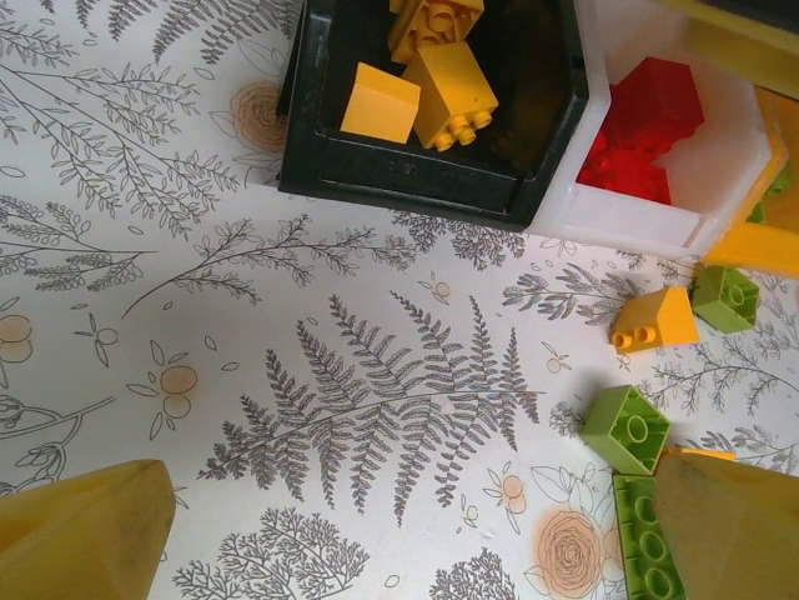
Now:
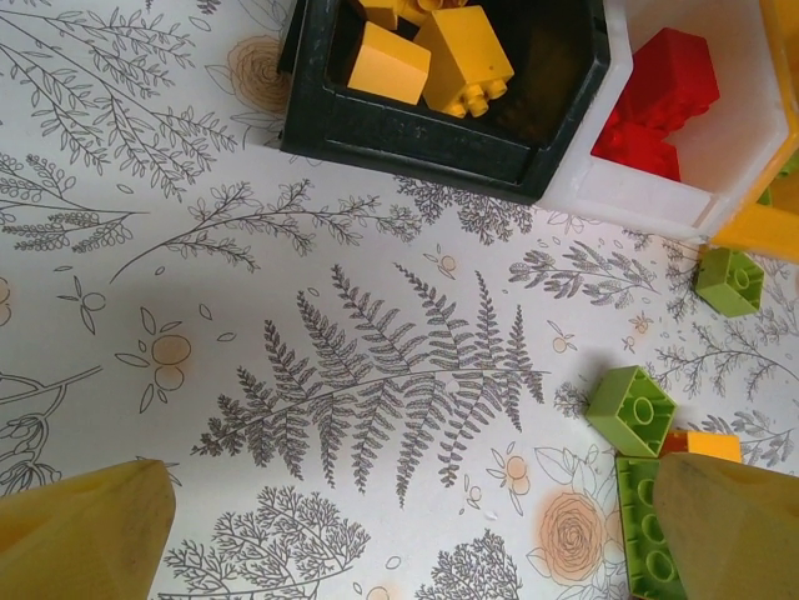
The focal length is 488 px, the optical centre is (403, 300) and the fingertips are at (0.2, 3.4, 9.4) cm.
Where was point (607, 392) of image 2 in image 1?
[601, 411]
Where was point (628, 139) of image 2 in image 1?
[616, 164]
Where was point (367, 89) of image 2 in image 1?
[358, 131]
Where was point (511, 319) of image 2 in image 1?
[505, 341]
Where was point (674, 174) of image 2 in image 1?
[664, 196]
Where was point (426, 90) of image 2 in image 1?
[416, 123]
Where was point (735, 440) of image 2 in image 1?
[736, 455]
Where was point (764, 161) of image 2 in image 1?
[750, 183]
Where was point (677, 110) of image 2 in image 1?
[664, 134]
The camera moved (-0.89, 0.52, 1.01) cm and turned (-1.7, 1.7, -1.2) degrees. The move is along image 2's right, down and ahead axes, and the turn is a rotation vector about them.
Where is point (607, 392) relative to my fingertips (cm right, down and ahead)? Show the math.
Same point in image 1: (601, 411)
Lens distortion: small
With the camera's turn undone = (601, 411) rotated by (1.7, -1.7, 1.2) degrees = (581, 399)
Disparity in x = 581 - 607 = -26 px
Pixels from centre = 581 - 403 = 178 px
Depth = (focal length × move right - pixels from centre × move ahead) / disparity = (488 × (-0.89) - 178 × 1.01) / (-26) = (-434.32 - 179.78) / (-26) = -614.1 / (-26) = 23.6 cm
Right of the camera = (x - centre x) × depth / focal length = (607 - 403) × 23.6 / 488 = 9.9 cm
Down from the camera = (y - centre y) × depth / focal length = (392 - 300) × 23.6 / 488 = 4.4 cm
From the fingertips = (right, down, depth) - fingertips = (9.9, 4.4, 23.6) - (0.2, 3.4, 9.4) = (9.7, 1.0, 14.2) cm
Between the fingers? no
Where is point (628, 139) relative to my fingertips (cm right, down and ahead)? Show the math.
Same point in image 1: (616, 164)
Lens distortion: small
With the camera's turn undone = (616, 164) rotated by (1.7, -1.7, 1.2) degrees = (604, 154)
Disparity in x = 604 - 628 = -24 px
Pixels from centre = 604 - 403 = 201 px
Depth = (focal length × move right - pixels from centre × move ahead) / disparity = (488 × (-0.89) - 201 × 1.01) / (-24) = (-434.32 - 203.01) / (-24) = -637.33 / (-24) = 26.6 cm
Right of the camera = (x - centre x) × depth / focal length = (628 - 403) × 26.6 / 488 = 12.3 cm
Down from the camera = (y - centre y) × depth / focal length = (139 - 300) × 26.6 / 488 = -8.8 cm
From the fingertips = (right, down, depth) - fingertips = (12.3, -8.8, 26.6) - (0.2, 3.4, 9.4) = (12.1, -12.2, 17.2) cm
Between the fingers? no
